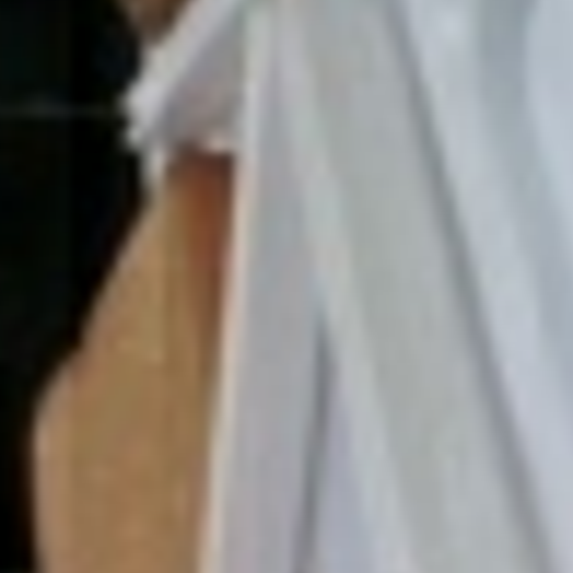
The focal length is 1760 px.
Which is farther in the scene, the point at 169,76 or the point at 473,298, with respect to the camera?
the point at 169,76

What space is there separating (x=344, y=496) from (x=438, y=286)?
0.189ft

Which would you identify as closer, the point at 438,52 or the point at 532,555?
the point at 532,555

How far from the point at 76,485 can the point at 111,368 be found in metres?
0.023

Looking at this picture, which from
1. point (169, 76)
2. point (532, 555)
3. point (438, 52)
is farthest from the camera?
point (169, 76)

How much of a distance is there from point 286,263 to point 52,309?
521 mm

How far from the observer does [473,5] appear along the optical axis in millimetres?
164

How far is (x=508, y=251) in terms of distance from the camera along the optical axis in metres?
0.155

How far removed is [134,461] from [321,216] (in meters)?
0.116

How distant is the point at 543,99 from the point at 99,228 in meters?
0.551

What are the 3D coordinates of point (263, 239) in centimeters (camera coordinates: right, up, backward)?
(-0.3, 0.5, -19.4)

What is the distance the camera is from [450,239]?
0.158m

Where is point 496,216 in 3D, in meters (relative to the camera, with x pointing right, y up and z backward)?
(0.019, 0.006, -0.157)

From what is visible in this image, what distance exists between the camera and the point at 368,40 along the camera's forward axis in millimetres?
171

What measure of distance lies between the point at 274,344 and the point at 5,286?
0.514 meters

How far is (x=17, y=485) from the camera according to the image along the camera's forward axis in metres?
0.738

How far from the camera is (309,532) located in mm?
209

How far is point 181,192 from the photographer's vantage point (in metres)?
0.260

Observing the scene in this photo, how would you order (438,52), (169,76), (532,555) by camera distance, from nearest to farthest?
(532,555)
(438,52)
(169,76)

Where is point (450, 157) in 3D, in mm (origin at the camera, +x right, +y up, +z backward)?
(15, 12, -163)

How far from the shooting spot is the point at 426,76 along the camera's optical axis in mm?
169

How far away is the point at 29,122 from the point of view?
2.225 feet
